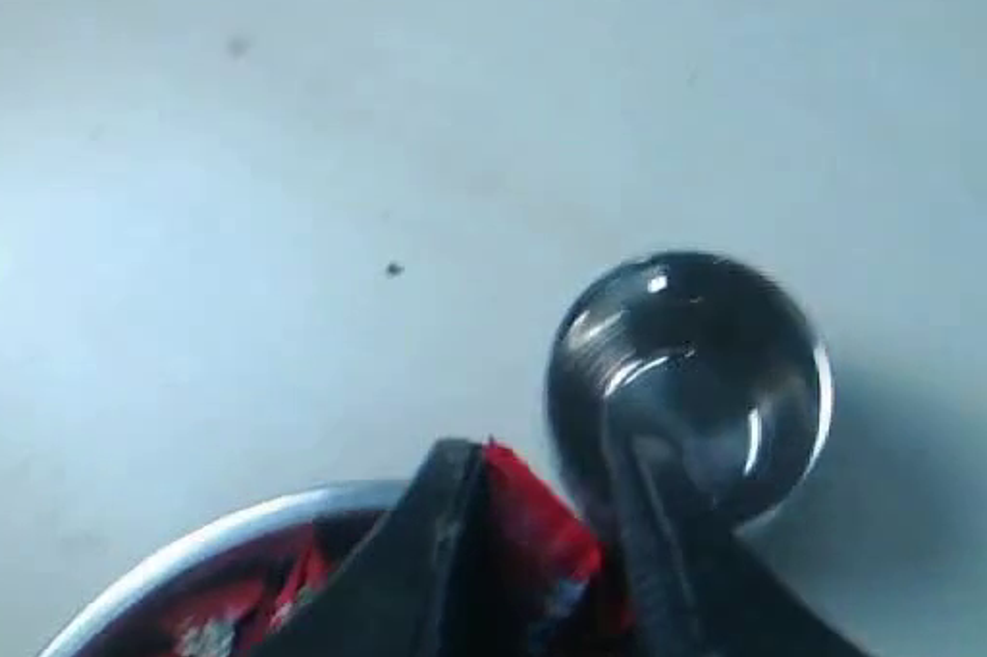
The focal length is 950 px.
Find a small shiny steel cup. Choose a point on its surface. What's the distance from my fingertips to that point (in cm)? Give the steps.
Where the fingertips would meet: pixel (552, 507), depth ≈ 12.0 cm
Small shiny steel cup: pixel (685, 343), depth ≈ 25.2 cm
Forward = object depth - fingertip depth = 25.2 - 12.0 = 13.2 cm
Right of the fingertips ≈ 3.5 cm
Down from the fingertips ≈ -0.8 cm
Straight-line distance = √(forward² + right² + down²) = √(13.2² + 3.5² + (-0.8)²) = 13.7 cm
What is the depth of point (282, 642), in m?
0.073
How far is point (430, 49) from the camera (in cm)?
34.3
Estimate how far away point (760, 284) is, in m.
0.222
